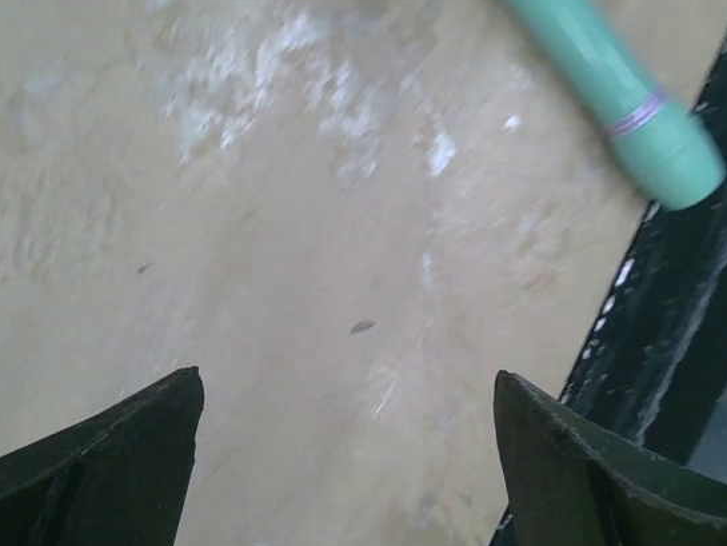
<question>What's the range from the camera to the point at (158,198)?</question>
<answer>That's 30.8 cm.</answer>
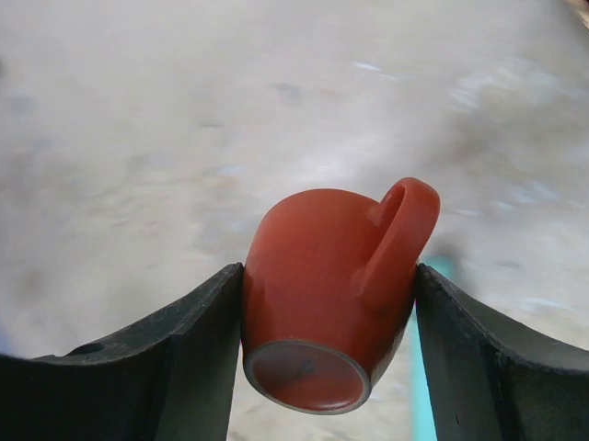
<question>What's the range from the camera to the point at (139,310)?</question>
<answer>That's 42.7 cm.</answer>
